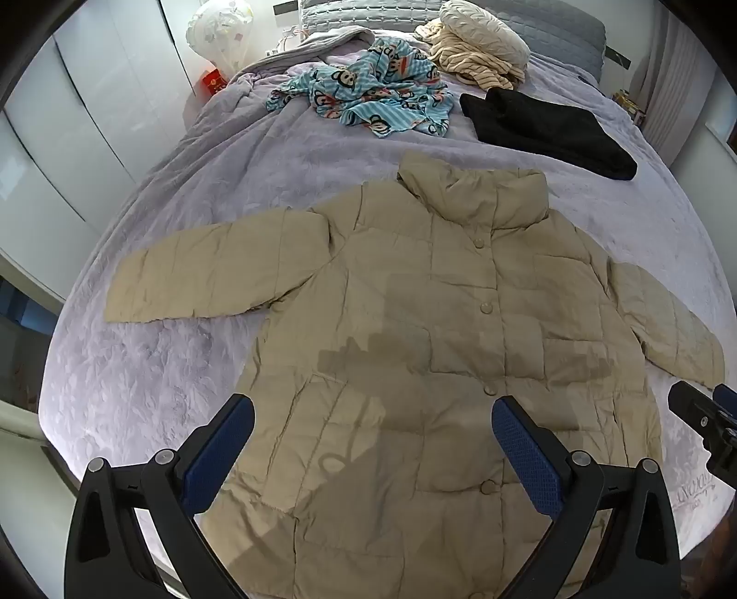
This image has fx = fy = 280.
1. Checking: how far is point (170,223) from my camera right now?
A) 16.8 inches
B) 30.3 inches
A)
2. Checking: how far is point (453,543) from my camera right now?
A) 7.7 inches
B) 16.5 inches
A)
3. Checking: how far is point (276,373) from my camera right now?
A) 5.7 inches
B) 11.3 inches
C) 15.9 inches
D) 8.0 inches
B)
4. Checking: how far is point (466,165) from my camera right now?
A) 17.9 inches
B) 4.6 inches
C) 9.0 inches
A)
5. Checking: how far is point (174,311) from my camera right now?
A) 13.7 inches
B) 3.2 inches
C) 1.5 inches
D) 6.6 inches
A)
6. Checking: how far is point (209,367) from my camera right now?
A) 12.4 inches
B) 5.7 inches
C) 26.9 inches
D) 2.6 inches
A)
